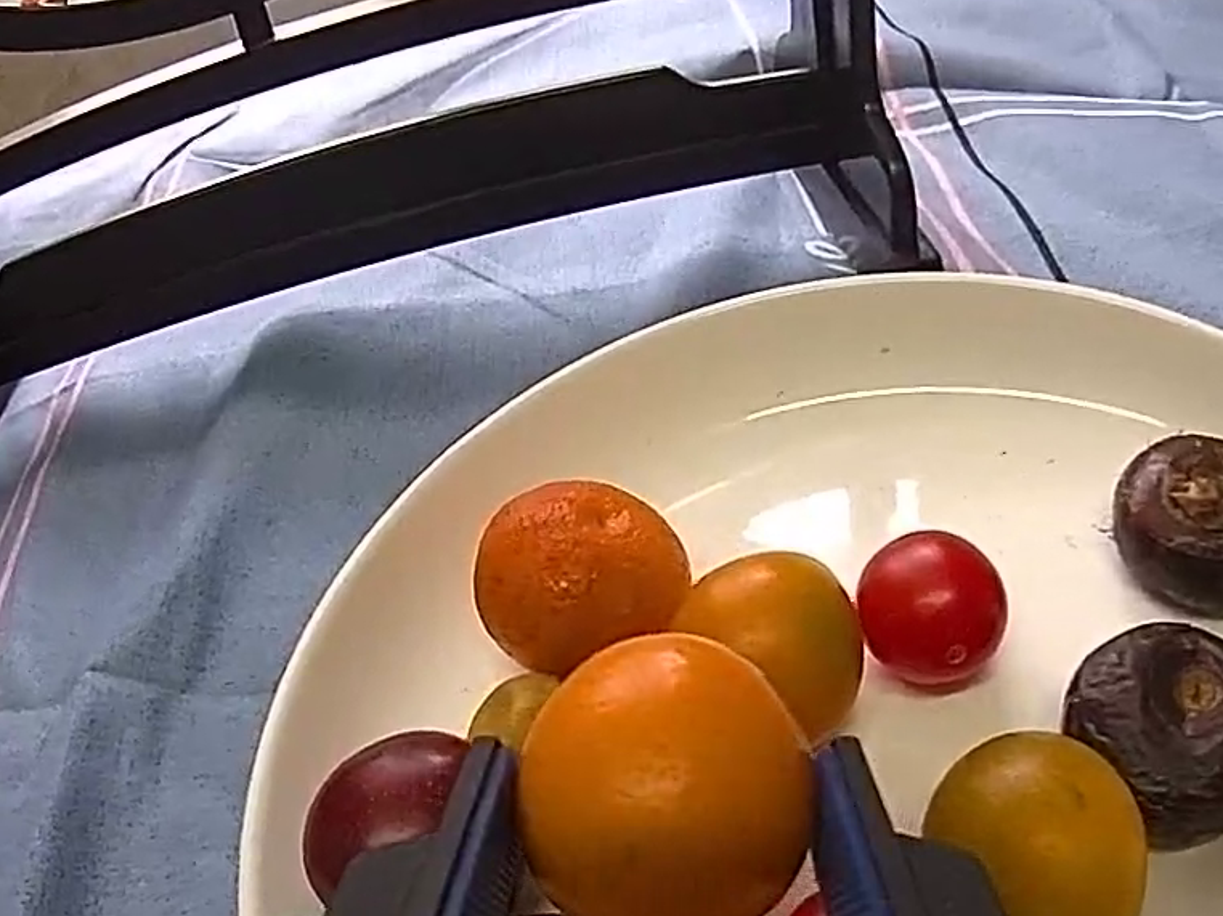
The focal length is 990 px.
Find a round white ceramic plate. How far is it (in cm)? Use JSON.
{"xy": [838, 414], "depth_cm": 23.8}
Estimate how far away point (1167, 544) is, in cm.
18.4
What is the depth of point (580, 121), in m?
0.284
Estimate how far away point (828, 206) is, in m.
0.307
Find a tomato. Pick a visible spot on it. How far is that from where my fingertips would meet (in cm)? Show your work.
Where the fingertips would meet: at (658, 780), depth ≈ 13.1 cm
Tomato: at (928, 594), depth ≈ 18.1 cm
Ahead = object depth − fingertip depth = 18.1 − 13.1 = 5.0 cm
Right of the fingertips ≈ 5.1 cm
Down from the fingertips ≈ -2.1 cm
Distance = √(ahead² + right² + down²) = √(5.0² + 5.1² + (-2.1)²) = 7.4 cm
